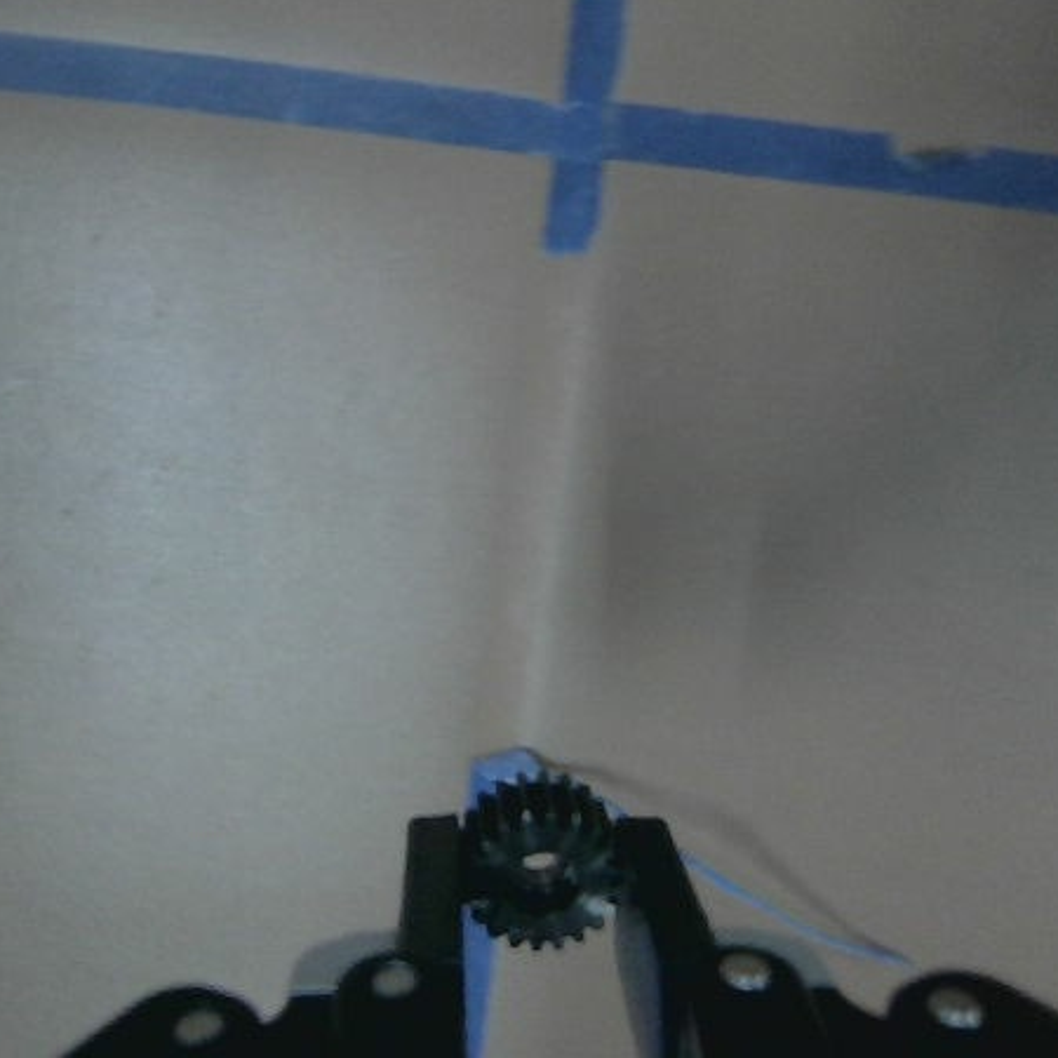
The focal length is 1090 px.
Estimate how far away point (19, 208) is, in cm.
20.6
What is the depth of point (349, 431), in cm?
21.4
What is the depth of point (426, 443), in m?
0.21
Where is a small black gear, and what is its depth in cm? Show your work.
Position in the image: (537, 835)
Opposite edges: (532, 780), (551, 943)
Span in the image = √((551 - 532)² + (943 - 780)²) = 164 px
True span ≈ 2.1 cm
Distance from the camera = focal length · true span / span in the image = 1090 · 2.1 / 164 = 14.0 cm
